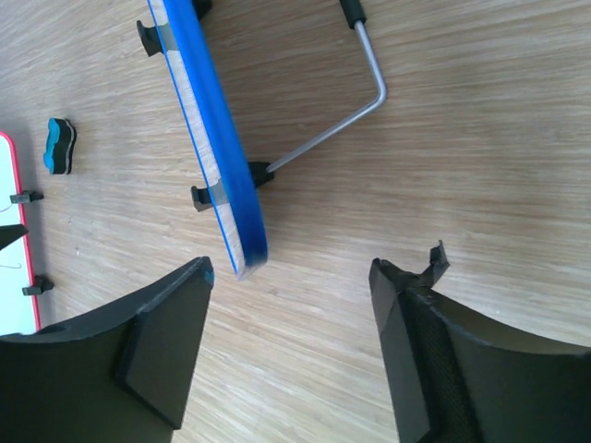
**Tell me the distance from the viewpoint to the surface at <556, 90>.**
It's 16.0 centimeters away.

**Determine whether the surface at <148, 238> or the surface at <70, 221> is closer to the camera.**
Looks like the surface at <148, 238>.

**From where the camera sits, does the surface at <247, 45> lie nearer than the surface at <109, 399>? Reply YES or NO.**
NO

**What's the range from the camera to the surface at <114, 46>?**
About 37.9 centimeters.

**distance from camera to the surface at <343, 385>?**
Maybe 25.3 centimeters.

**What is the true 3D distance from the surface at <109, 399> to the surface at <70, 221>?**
Best guess: 51.8 centimeters.

